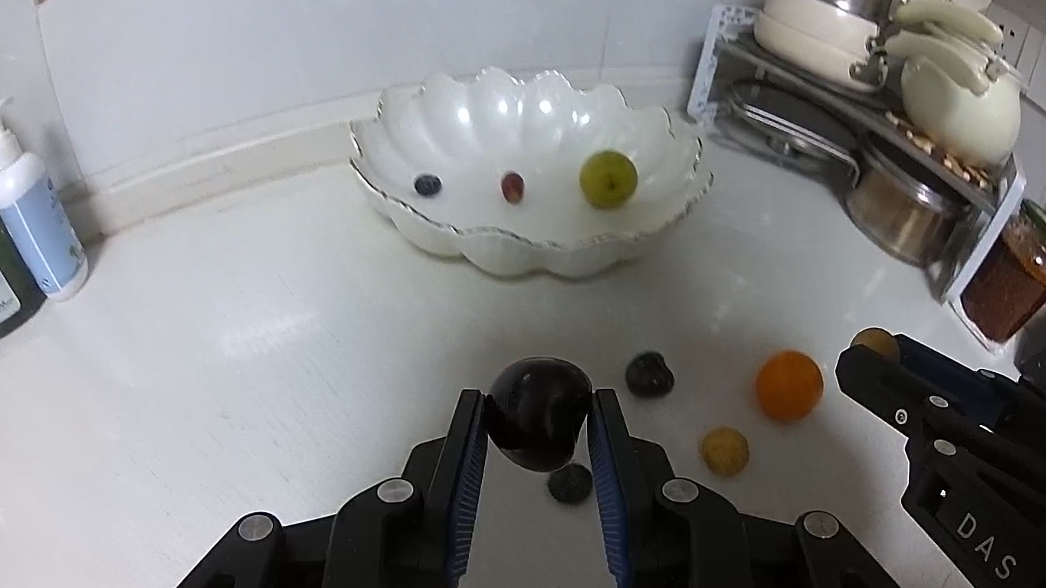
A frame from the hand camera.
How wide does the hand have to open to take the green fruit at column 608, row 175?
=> 4.7 centimeters
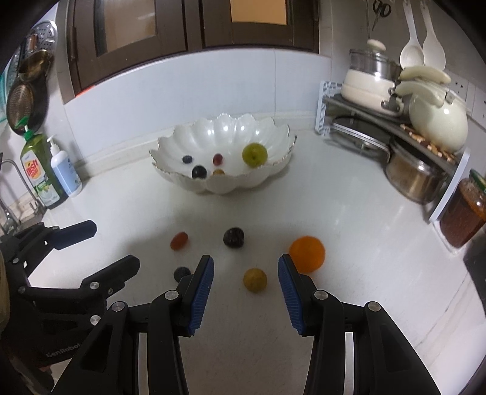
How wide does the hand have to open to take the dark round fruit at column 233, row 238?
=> 2.6 centimeters
